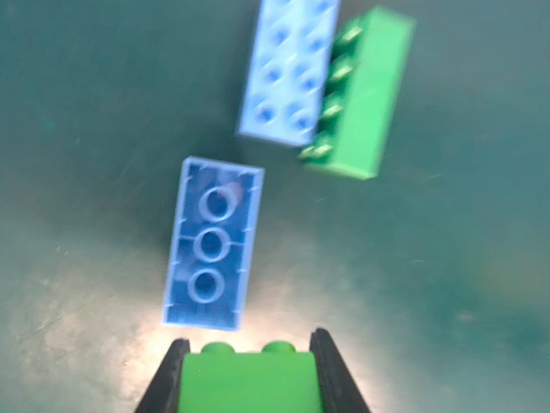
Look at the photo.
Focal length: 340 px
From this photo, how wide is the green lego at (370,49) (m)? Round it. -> 0.03 meters.
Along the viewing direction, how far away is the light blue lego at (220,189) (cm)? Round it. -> 14 centimeters.
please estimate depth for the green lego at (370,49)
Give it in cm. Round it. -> 14 centimeters.
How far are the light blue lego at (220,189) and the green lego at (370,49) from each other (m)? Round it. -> 0.08 meters.
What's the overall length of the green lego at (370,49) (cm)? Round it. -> 7 centimeters.
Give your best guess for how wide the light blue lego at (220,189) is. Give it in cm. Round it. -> 3 centimeters.
